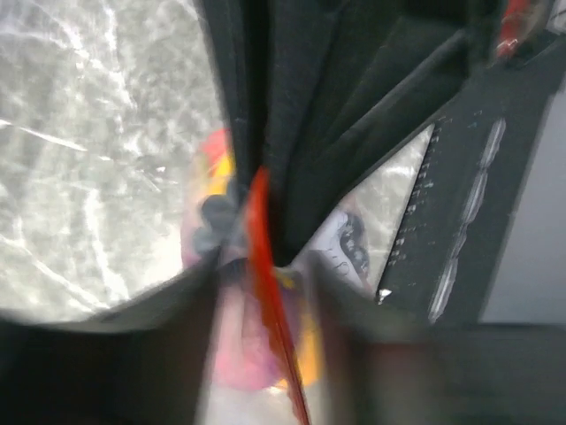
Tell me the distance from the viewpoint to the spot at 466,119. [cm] Approximately 38.1 cm.
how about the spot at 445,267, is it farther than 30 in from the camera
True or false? false
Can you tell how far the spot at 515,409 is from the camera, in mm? Estimated at 29 mm.
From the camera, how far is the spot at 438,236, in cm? That's 37.7 cm.
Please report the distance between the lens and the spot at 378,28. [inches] Estimated at 2.9 in.
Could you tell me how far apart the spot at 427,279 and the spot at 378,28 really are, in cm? The distance is about 35.0 cm.
